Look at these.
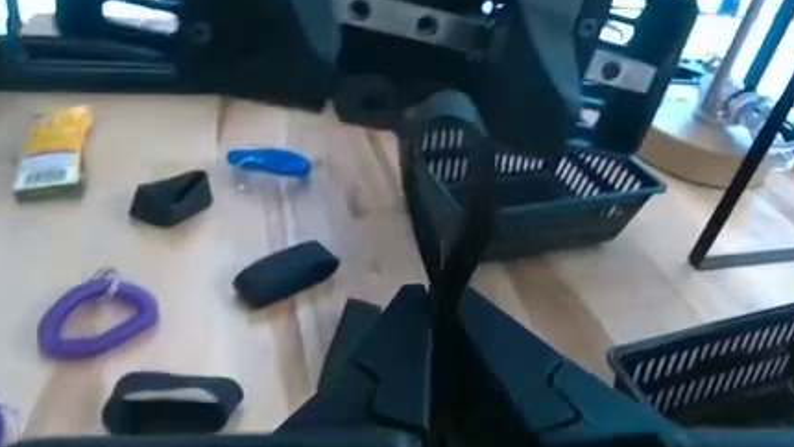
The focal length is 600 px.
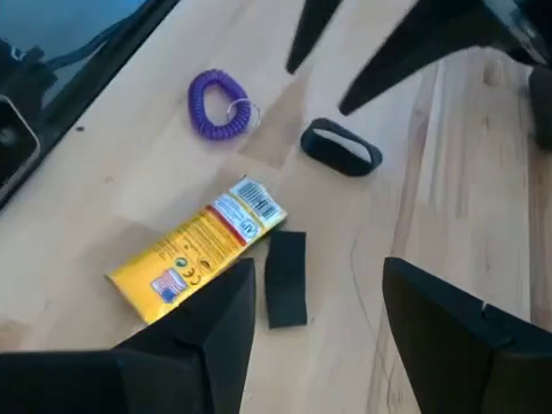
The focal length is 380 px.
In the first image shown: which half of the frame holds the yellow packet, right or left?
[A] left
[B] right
A
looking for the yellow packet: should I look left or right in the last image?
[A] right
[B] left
B
